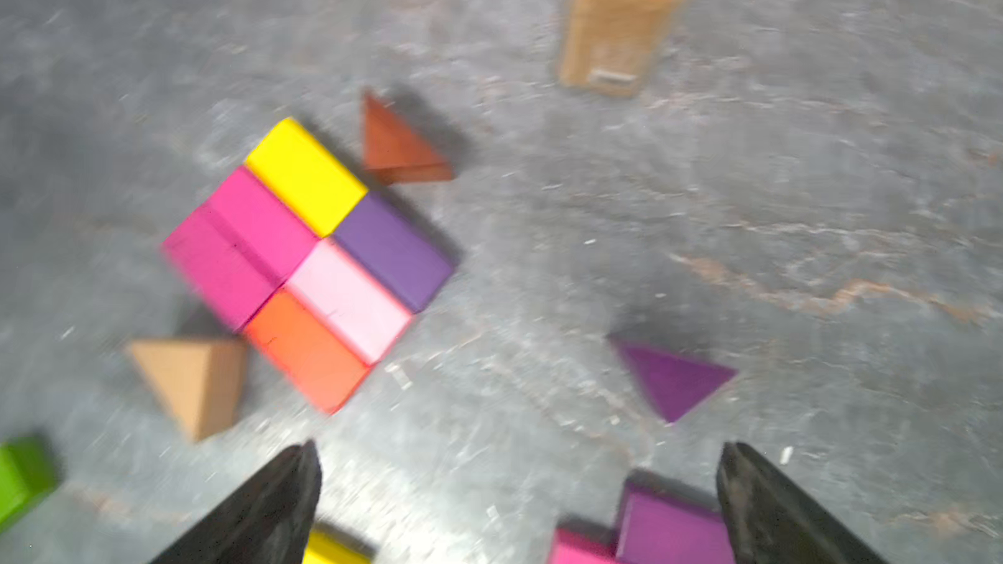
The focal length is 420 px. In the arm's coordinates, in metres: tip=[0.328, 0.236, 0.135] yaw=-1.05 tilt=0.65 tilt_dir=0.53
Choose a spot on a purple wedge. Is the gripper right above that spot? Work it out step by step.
Purple wedge: pixel (675, 378)
Going straight down, the gripper lands at: (522, 377)
Gap right in the picture: about 0.071 m
Gap up in the picture: about 0.004 m
Picture right, in the arm's axes = (cos(yaw), sin(yaw)) = (cos(-1.05), sin(-1.05)) = (0.498, -0.867)
Picture up, in the arm's axes = (-sin(yaw), cos(yaw)) = (0.867, 0.498)
Move = gap right * picture right + gap up * picture up = 0.071 * (0.498, -0.867) + 0.004 * (0.867, 0.498) = (0.039, -0.060) m
Goal = tip + move = (0.328, 0.236) + (0.039, -0.060) = (0.367, 0.176) m
Length of the move = sqrt(0.039^2 + (-0.060)^2) = 0.072 m
Lined up (within 0.02 m)? 0.072 >= 0.02, so no
